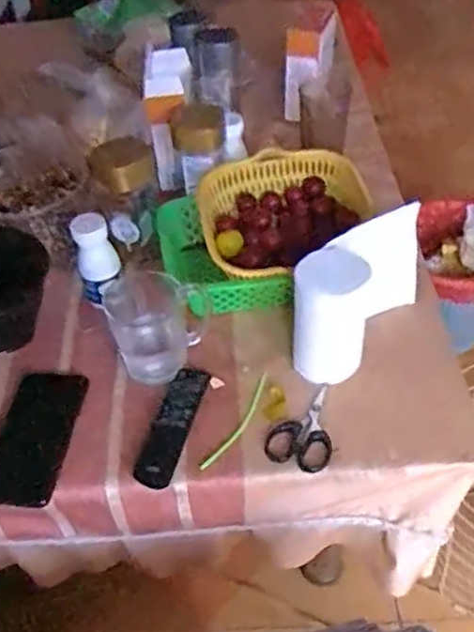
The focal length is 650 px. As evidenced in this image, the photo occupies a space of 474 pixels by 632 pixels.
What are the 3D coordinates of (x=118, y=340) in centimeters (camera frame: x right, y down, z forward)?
(-12.7, 2.7, 70.1)

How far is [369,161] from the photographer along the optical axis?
3.159 feet

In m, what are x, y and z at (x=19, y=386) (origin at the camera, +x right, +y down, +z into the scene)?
(-0.238, 0.078, 0.707)

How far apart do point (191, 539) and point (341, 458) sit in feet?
0.634

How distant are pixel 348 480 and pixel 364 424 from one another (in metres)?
0.057

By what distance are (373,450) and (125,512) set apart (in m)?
0.257

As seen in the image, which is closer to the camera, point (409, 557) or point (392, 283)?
point (409, 557)

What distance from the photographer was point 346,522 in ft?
2.203

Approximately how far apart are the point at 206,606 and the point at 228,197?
60.8cm

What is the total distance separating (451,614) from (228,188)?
694 mm

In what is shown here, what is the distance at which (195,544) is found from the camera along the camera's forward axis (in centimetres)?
70.0

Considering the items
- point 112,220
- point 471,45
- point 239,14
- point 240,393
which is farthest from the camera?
point 471,45

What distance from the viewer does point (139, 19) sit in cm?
120.8

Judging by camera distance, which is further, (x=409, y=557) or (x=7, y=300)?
(x=7, y=300)

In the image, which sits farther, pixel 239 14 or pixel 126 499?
pixel 239 14

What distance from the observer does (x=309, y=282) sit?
65.5 centimetres

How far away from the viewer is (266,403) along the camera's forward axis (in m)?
0.676

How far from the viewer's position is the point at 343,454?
0.621 meters

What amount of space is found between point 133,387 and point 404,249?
333 mm

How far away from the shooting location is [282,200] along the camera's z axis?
0.854 metres

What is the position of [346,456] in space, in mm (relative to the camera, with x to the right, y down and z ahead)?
(107, 137, 619)

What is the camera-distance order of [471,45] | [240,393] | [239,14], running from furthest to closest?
1. [471,45]
2. [239,14]
3. [240,393]

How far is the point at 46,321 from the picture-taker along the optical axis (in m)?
0.756
